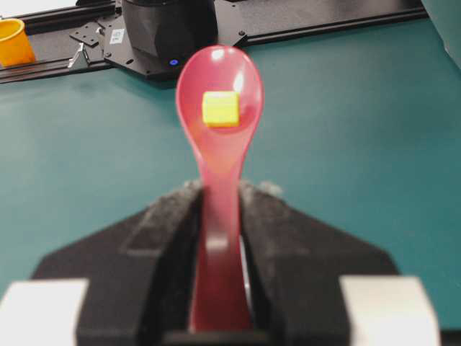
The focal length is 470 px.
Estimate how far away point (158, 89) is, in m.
0.616
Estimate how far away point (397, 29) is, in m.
0.661
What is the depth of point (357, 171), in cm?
49.3
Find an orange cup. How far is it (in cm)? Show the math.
Location: (14, 40)
Edges: (17, 19), (17, 65)
Span in pixels = 65 - 19 = 46 px
Physical span ~ 6.4 cm
Distance = focal length * physical span / span in pixels = 470 * 6.4 / 46 = 65.4 cm
